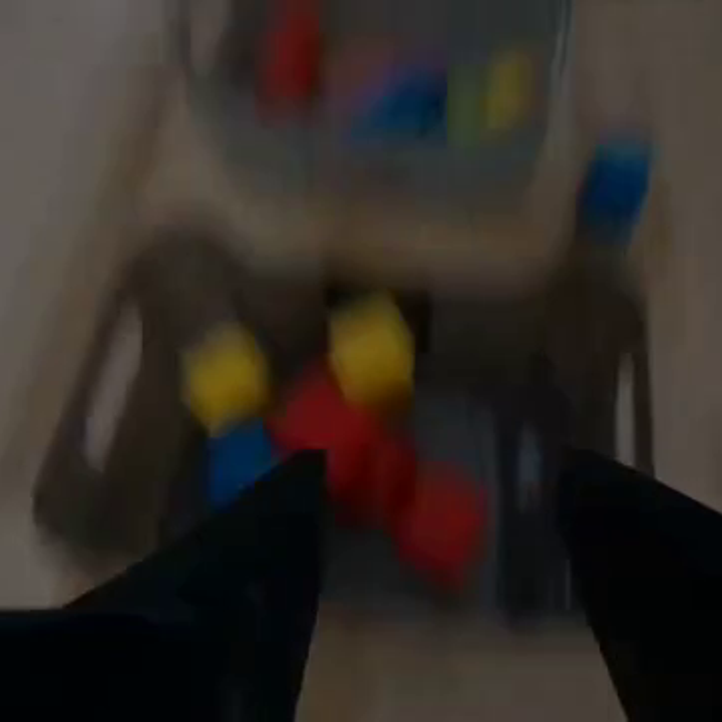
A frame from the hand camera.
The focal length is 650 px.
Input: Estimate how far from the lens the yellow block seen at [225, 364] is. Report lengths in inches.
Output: Maybe 11.1 in.
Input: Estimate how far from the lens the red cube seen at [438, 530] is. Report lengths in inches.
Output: Maybe 9.5 in.
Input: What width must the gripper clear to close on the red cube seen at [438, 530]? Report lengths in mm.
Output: Just about 31 mm.
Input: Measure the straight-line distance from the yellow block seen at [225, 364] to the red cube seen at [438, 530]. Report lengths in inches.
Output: The distance is about 4.6 in.
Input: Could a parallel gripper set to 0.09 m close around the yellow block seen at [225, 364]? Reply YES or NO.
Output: YES
